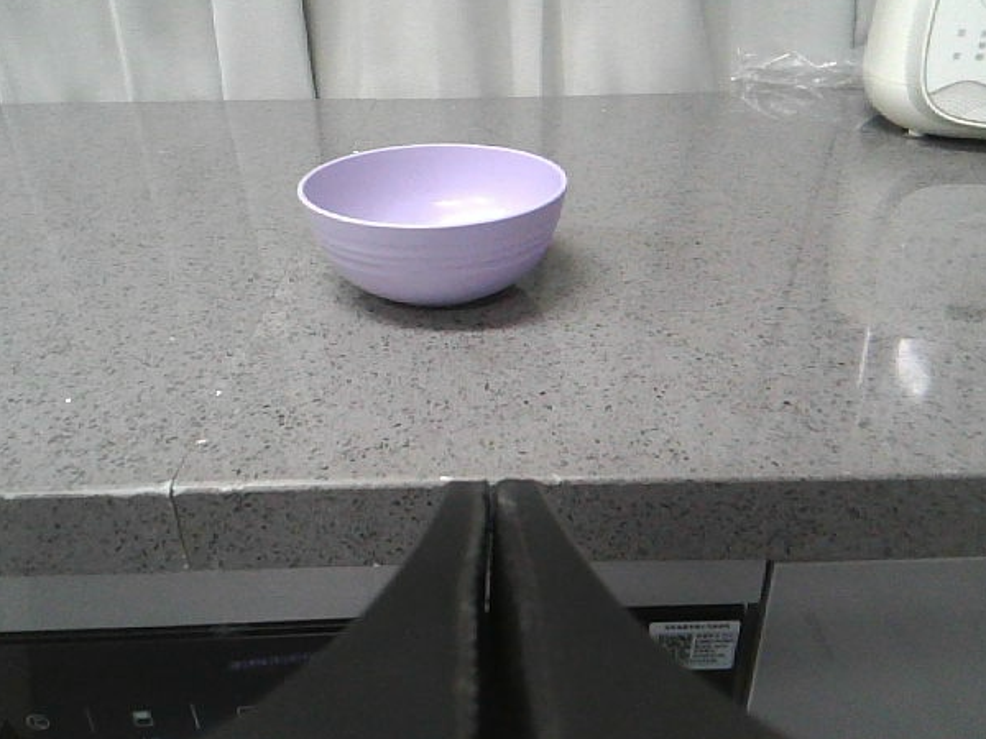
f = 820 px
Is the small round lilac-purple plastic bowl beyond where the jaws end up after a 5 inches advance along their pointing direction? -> yes
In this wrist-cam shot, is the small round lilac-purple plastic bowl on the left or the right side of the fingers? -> left
